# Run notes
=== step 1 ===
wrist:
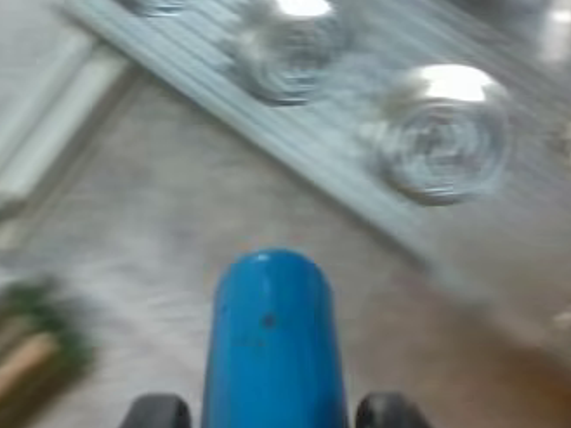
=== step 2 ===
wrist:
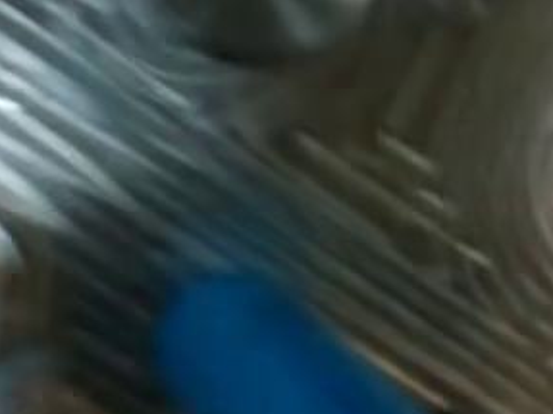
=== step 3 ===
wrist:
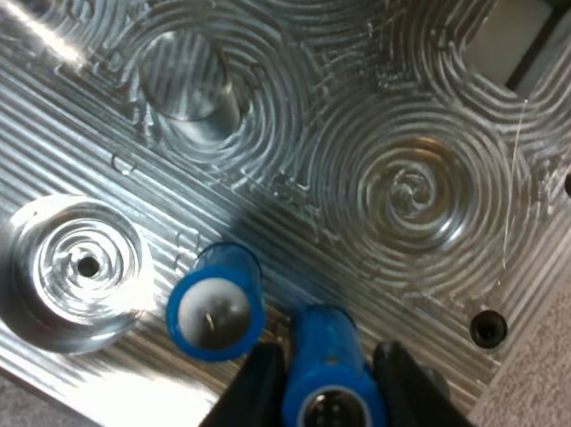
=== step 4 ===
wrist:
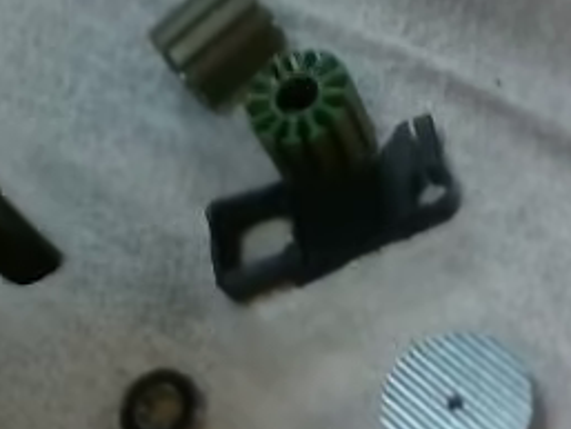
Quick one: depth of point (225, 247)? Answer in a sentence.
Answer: Point (225, 247) lies at roughly 50.2 cm from the camera.
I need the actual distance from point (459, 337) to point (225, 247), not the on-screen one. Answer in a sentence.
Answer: The distance from point (459, 337) to point (225, 247) is 10.4 cm.
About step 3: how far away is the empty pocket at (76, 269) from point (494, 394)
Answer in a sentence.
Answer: Measured in 3D, the distance from point (494, 394) to the empty pocket at (76, 269) is 15.8 cm.
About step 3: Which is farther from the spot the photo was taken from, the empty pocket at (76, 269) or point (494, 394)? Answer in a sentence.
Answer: In terms of distance to the camera, between the empty pocket at (76, 269) and point (494, 394) the larger belongs to point (494, 394).
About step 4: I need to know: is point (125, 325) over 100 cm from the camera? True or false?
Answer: false
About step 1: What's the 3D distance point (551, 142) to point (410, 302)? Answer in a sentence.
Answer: Point (551, 142) and point (410, 302) sit about 7.6 cm from each other.
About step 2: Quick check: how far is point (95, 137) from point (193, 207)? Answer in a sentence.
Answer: Between point (95, 137) and point (193, 207), the distance is 1.3 cm.
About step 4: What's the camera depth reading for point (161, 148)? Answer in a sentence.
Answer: In camera coordinates, point (161, 148) has a depth of 54.3 cm.
